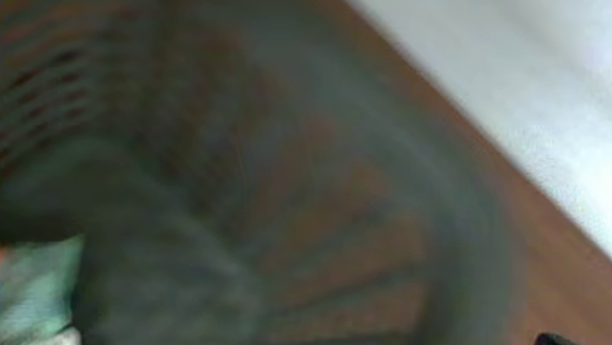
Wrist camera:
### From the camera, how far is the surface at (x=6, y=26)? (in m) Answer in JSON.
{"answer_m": 0.313}

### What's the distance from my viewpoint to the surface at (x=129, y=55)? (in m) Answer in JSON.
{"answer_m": 0.380}

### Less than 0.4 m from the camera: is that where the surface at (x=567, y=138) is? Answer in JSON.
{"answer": false}

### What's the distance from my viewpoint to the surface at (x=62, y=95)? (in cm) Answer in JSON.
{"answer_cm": 40.5}

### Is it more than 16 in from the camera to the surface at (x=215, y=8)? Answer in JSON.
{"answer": false}

